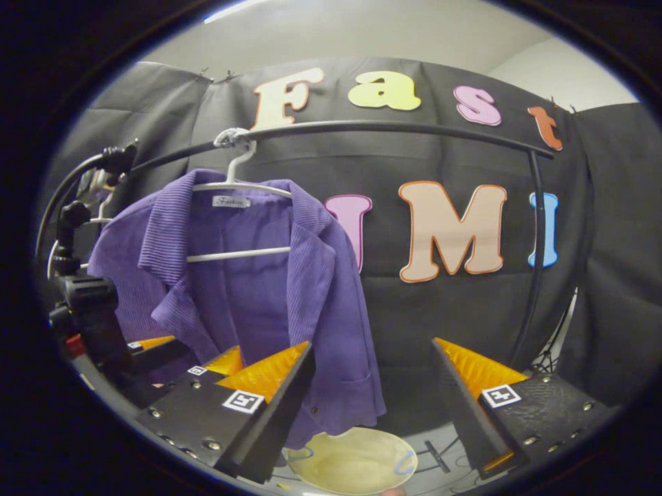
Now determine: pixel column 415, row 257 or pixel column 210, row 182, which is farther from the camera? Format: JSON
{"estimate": "pixel column 415, row 257"}

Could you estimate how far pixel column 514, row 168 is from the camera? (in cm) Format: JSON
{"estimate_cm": 51.6}

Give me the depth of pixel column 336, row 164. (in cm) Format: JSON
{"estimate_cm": 59.3}

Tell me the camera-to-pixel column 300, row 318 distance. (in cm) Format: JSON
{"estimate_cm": 28.3}

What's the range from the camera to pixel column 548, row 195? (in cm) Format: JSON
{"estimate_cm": 48.7}

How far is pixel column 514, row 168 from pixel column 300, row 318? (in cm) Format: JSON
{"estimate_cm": 81.3}

